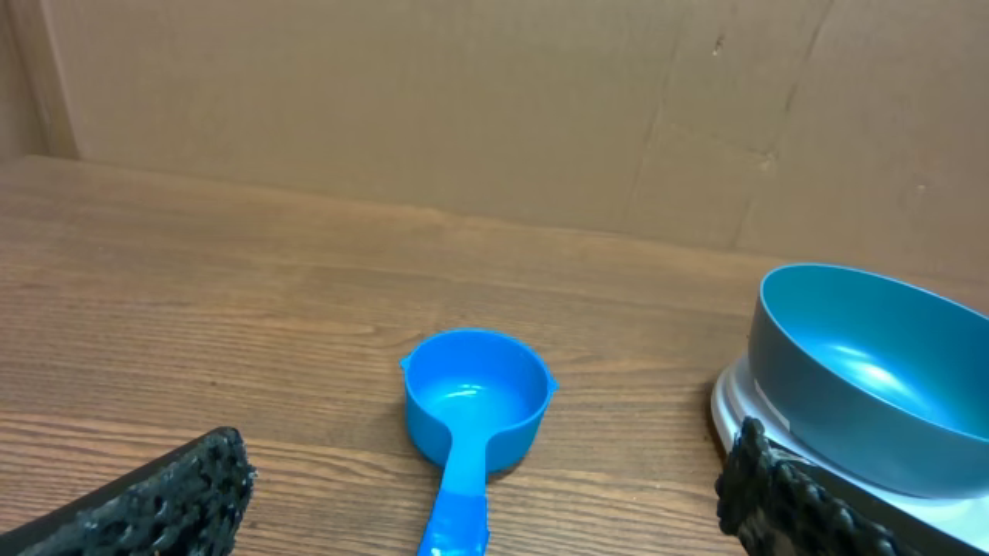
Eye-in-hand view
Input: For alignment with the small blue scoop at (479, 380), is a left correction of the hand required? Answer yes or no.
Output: yes
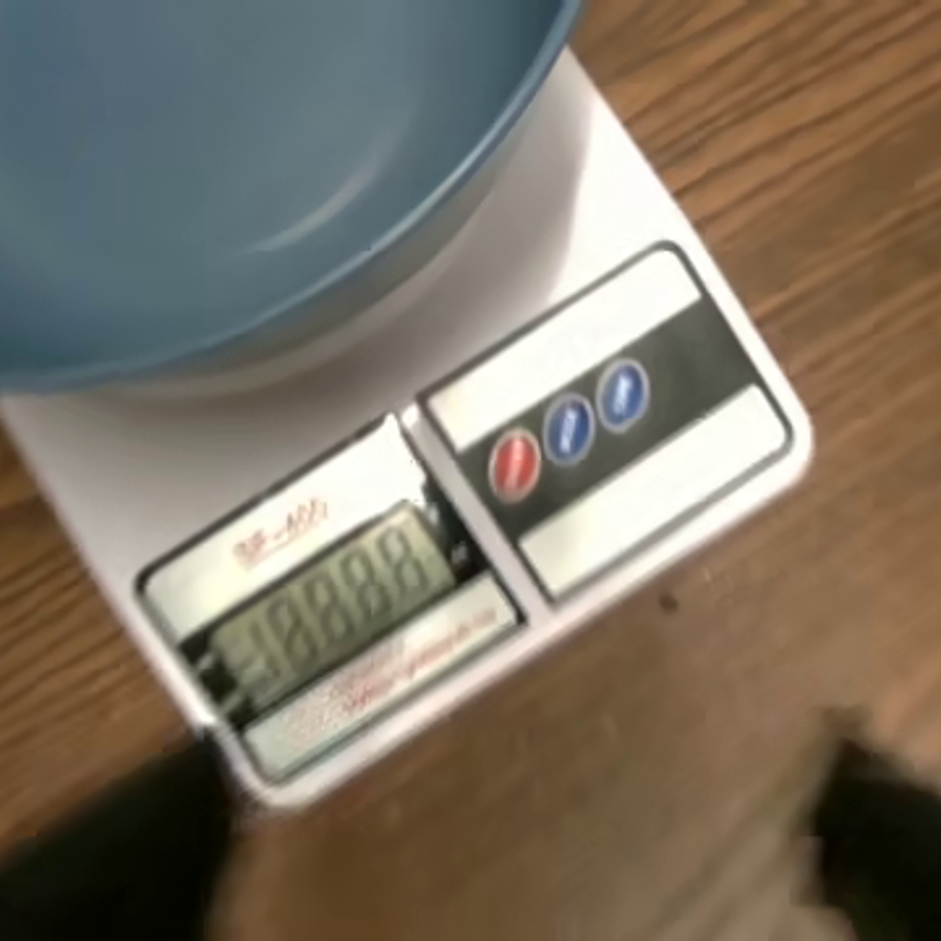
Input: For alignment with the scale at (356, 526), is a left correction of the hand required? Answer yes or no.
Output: yes
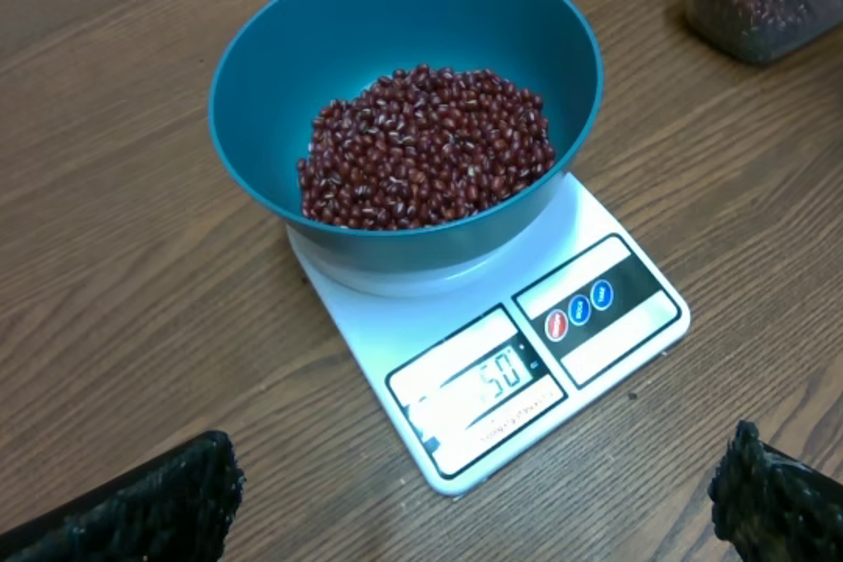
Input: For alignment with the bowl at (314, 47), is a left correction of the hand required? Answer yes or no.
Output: yes
